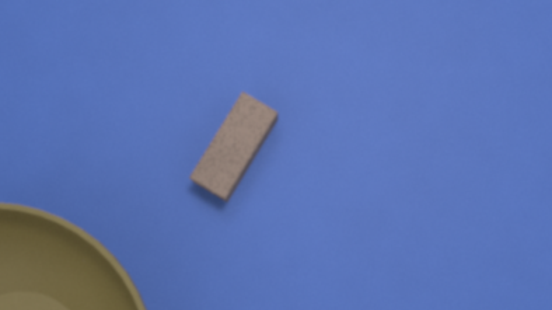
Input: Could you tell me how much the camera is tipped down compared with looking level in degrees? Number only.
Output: 81
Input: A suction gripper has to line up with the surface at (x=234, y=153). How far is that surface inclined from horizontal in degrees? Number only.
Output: 0
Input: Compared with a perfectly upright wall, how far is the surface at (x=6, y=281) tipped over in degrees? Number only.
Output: 62
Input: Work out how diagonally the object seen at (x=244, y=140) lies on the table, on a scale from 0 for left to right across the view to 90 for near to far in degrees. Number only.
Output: 59
